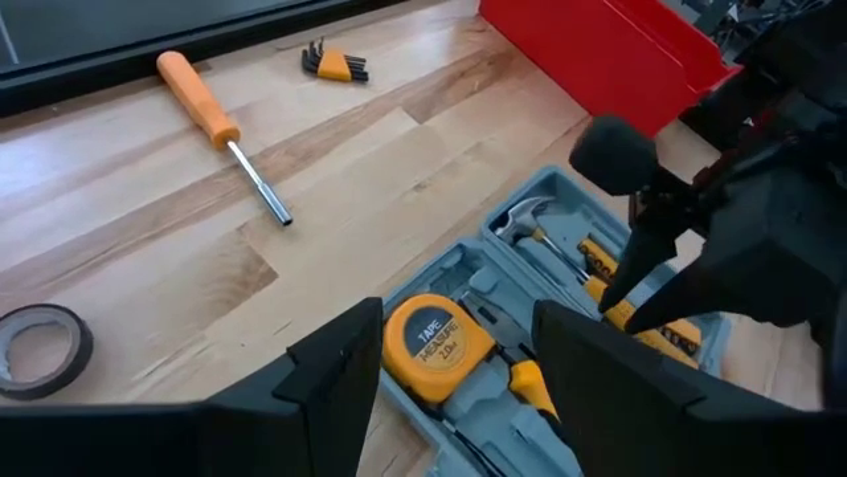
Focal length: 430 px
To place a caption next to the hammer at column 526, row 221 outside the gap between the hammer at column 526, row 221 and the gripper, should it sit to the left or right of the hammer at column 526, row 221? right
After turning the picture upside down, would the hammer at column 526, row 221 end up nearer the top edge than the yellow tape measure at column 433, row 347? no
